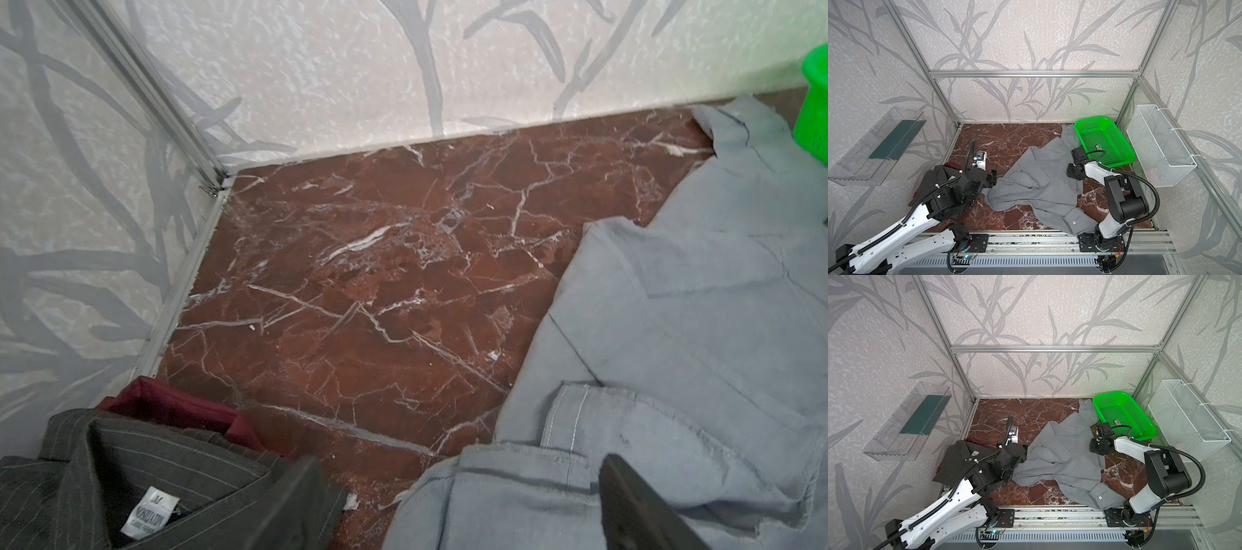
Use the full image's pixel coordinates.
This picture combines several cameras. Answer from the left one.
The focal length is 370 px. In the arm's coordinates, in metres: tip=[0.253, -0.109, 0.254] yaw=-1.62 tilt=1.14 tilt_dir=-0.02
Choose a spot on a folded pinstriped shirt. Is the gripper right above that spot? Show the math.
Folded pinstriped shirt: at (81, 508)
Where the gripper would land: (479, 548)
Error right in the image: about -0.280 m
Error up in the image: about 0.022 m
Image right, in the arm's axes = (cos(yaw), sin(yaw)) = (cos(-1.62), sin(-1.62)) = (-0.049, -0.999)
Image up, in the arm's axes = (-sin(yaw), cos(yaw)) = (0.999, -0.049)
Move = error right * image right + error up * image up = -0.280 * (-0.049, -0.999) + 0.022 * (0.999, -0.049) = (0.036, 0.279) m
New position = tip + move = (0.253, -0.109) + (0.036, 0.279) = (0.289, 0.170) m
Length of the move = sqrt(0.036^2 + 0.279^2) = 0.281 m
Lined up (within 0.02 m)? 0.281 >= 0.02, so no
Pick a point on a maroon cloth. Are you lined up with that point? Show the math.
Maroon cloth: at (176, 402)
Where the gripper would land: (479, 548)
Error right in the image: about -0.270 m
Error up in the image: about 0.104 m
Image right, in the arm's axes = (cos(yaw), sin(yaw)) = (cos(-1.62), sin(-1.62)) = (-0.049, -0.999)
Image up, in the arm's axes = (-sin(yaw), cos(yaw)) = (0.999, -0.049)
Move = error right * image right + error up * image up = -0.270 * (-0.049, -0.999) + 0.104 * (0.999, -0.049) = (0.117, 0.265) m
New position = tip + move = (0.253, -0.109) + (0.117, 0.265) = (0.370, 0.156) m
Length of the move = sqrt(0.117^2 + 0.265^2) = 0.290 m
Lined up (within 0.02 m)? 0.290 >= 0.02, so no
